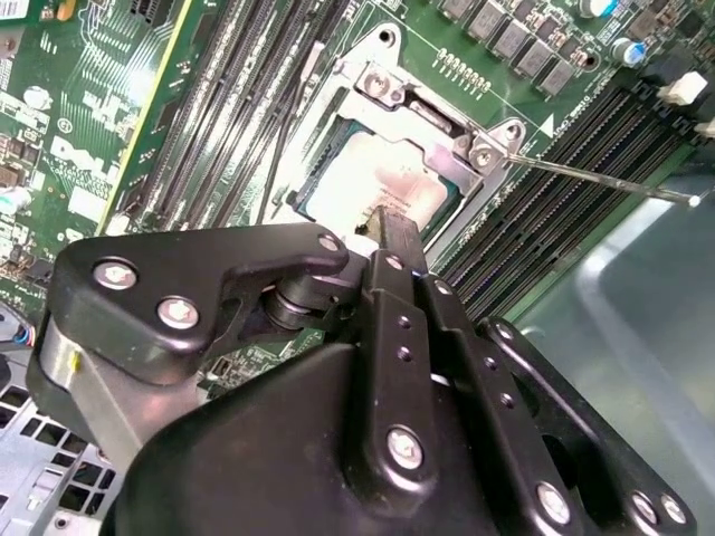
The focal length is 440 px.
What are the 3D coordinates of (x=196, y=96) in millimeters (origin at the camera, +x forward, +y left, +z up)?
(152, 55, 58)

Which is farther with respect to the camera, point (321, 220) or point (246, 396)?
point (321, 220)

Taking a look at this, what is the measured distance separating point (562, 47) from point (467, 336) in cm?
10.8

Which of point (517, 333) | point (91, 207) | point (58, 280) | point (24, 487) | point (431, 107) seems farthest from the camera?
point (24, 487)

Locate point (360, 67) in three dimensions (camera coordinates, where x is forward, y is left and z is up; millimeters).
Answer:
(149, -1, 66)

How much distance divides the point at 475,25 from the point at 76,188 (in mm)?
159

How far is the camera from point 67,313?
0.069 meters

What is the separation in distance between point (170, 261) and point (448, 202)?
0.116 metres

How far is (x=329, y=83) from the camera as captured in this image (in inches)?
5.97

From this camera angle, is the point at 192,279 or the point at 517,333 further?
the point at 517,333

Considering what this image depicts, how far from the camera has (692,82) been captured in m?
0.136

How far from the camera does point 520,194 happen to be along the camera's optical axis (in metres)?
0.173

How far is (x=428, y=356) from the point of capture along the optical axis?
8.9 cm

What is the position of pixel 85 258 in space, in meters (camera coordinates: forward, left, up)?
(0.073, 0.045, 0.001)

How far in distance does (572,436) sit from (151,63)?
0.553ft

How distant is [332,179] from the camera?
16.4 centimetres

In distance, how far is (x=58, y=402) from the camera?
8.0cm

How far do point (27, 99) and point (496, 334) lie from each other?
0.578 feet

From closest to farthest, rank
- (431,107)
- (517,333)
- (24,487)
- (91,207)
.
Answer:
1. (517,333)
2. (431,107)
3. (91,207)
4. (24,487)

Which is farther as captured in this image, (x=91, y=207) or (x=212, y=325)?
(x=91, y=207)

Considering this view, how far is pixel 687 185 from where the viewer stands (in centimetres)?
16.7

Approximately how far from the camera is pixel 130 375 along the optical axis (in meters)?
0.071
